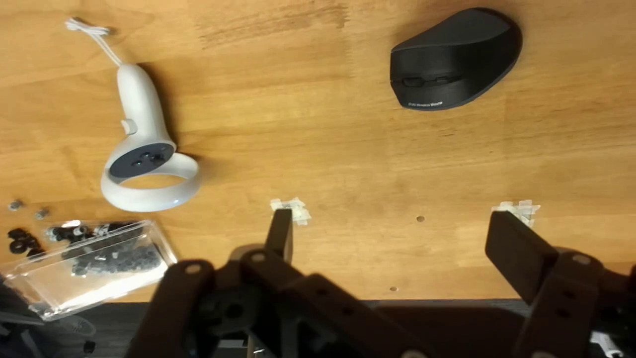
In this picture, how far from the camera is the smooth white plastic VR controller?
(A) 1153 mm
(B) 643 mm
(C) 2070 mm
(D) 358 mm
D
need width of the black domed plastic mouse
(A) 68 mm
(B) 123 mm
A
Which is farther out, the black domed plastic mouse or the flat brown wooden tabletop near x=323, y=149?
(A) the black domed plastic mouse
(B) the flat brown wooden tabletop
B
